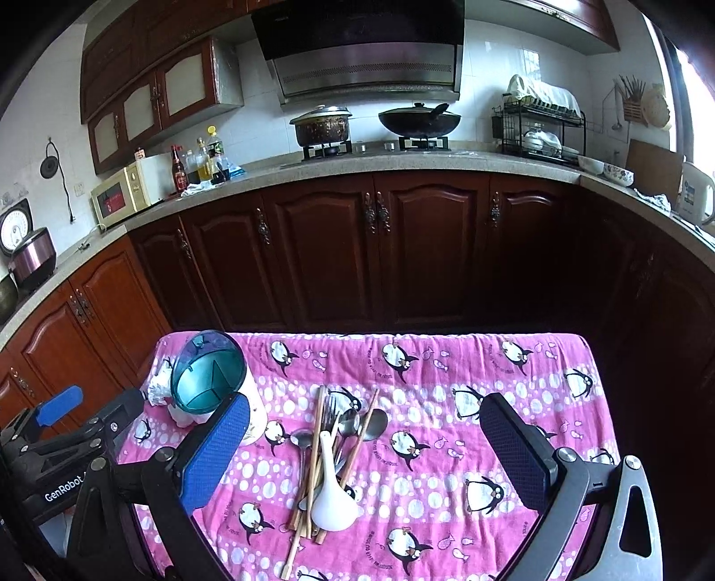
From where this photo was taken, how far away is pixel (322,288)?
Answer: Approximately 111.2 cm.
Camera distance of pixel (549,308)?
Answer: Approximately 105.9 cm.
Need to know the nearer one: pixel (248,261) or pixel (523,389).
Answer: Pixel (523,389).
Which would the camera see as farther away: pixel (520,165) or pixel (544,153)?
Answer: Pixel (544,153).
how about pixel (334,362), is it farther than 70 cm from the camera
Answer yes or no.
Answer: No.
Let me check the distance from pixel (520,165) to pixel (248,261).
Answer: Approximately 109.7 cm.
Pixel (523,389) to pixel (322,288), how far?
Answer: Approximately 88.3 cm.
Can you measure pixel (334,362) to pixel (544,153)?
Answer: Approximately 134.7 cm.
